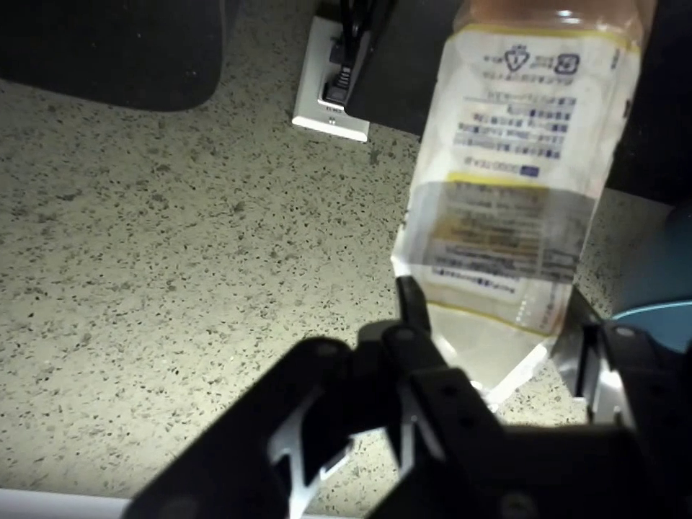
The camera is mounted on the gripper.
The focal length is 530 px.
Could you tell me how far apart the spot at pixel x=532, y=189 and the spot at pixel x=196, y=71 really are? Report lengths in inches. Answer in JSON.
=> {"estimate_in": 11.1}
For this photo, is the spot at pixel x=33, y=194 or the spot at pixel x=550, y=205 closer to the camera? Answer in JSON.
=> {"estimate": "spot at pixel x=550, y=205"}
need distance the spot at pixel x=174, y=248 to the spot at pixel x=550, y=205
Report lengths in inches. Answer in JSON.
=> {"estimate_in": 13.8}
